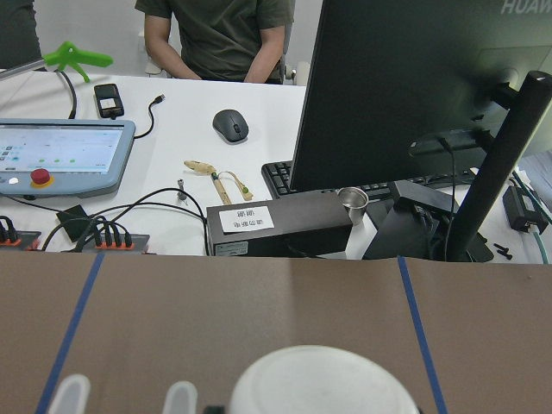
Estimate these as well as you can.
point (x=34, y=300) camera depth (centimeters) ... 46
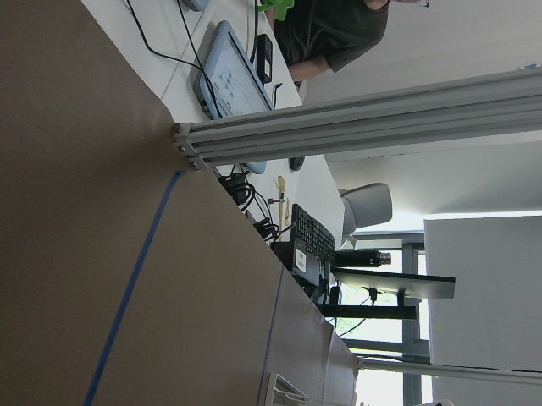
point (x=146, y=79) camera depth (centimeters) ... 65
